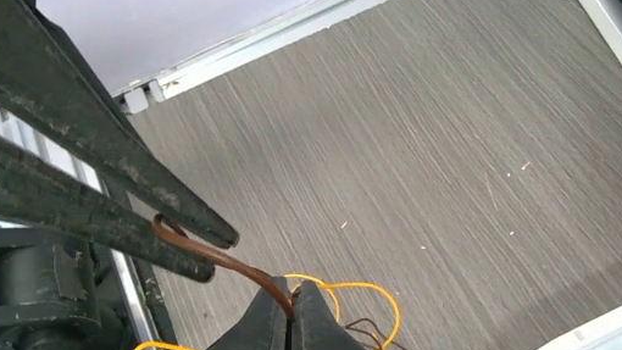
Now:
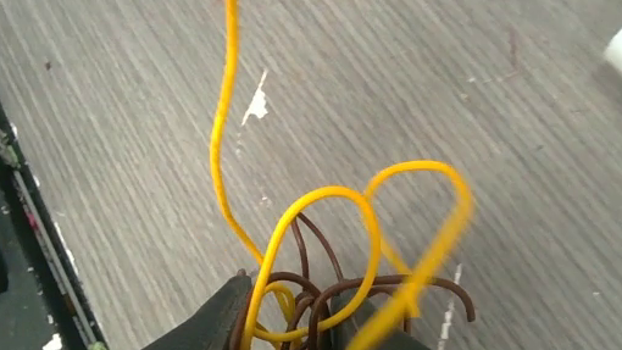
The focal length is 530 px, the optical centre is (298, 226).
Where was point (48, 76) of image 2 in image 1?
[205, 321]
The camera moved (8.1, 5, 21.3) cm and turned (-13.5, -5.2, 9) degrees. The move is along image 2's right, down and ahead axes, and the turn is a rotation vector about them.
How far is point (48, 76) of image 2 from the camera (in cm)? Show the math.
Match in image 1: (205, 321)
Lens distortion: small
With the camera's turn undone = (205, 321) rotated by (13.5, 5.2, -9) degrees = (261, 204)
Disparity in x = 261 - 48 = 213 px
Pixels from centre = 261 - 298 = -37 px
Depth = (focal length × move right - pixels from centre × move ahead) / disparity = (530 × 8.1 - (-37) × 21.3) / 213 = (4293 - (-788.1)) / 213 = 5081.1 / 213 = 23.9 cm
